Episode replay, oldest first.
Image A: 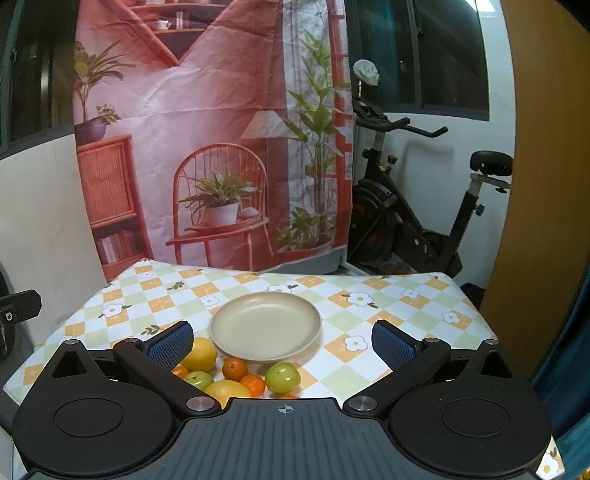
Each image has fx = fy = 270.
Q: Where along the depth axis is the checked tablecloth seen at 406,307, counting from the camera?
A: About 53 centimetres from the camera.
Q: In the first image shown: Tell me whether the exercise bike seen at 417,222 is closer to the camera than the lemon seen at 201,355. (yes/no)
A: no
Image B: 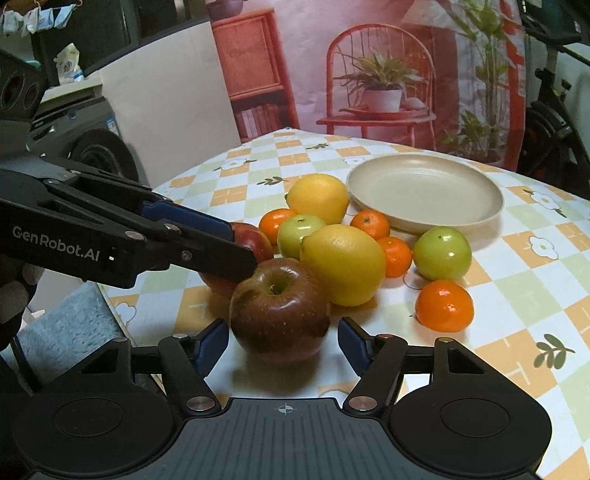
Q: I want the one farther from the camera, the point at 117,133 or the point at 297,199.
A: The point at 117,133 lies farther out.
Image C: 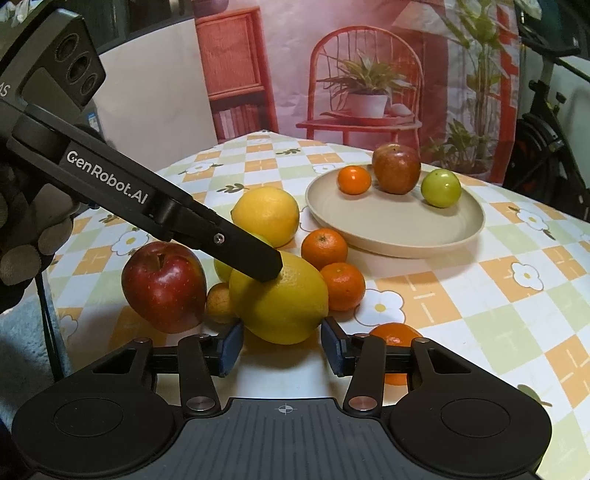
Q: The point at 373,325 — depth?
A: 18 centimetres, roughly.
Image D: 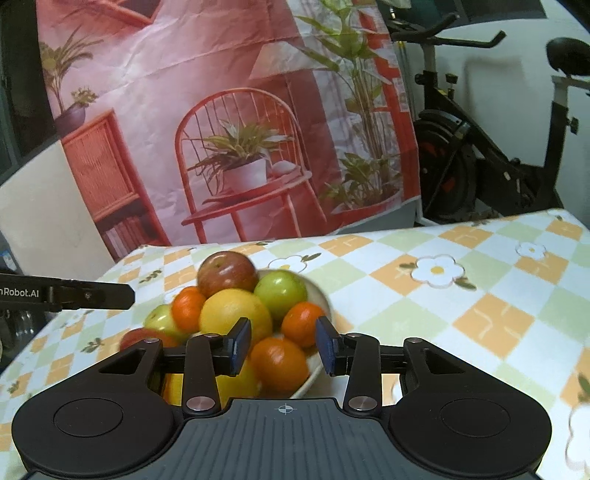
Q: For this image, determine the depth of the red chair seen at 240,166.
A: About 84 centimetres from the camera.
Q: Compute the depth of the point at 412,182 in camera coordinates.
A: Its depth is about 107 centimetres.
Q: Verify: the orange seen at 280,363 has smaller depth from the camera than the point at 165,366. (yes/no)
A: no
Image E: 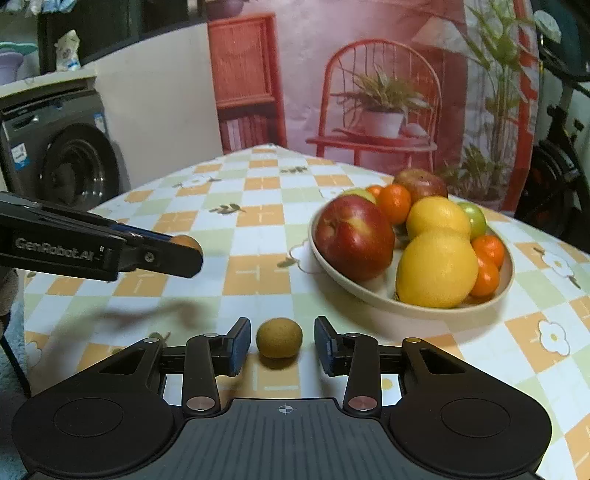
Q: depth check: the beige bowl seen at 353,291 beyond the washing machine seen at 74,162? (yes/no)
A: no
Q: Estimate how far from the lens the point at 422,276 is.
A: Around 16 centimetres.
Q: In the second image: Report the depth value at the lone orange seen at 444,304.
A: About 16 centimetres from the camera.
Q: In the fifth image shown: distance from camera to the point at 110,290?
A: Approximately 23 centimetres.
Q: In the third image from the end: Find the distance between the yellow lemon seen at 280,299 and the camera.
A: Maybe 14 centimetres.
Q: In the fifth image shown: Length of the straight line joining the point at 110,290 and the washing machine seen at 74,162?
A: I'd say 113 centimetres.
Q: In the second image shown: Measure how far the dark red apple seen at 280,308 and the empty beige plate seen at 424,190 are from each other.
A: Close to 28 centimetres.
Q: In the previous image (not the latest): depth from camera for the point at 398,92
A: Approximately 88 centimetres.
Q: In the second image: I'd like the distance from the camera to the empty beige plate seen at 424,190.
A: Roughly 31 centimetres from the viewpoint.
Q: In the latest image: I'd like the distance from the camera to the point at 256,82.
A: Estimated at 72 centimetres.
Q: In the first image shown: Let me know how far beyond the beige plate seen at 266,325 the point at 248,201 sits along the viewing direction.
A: The point at 248,201 is 65 centimetres farther back.
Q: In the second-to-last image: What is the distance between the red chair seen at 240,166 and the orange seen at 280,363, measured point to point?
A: Estimated: 77 centimetres.
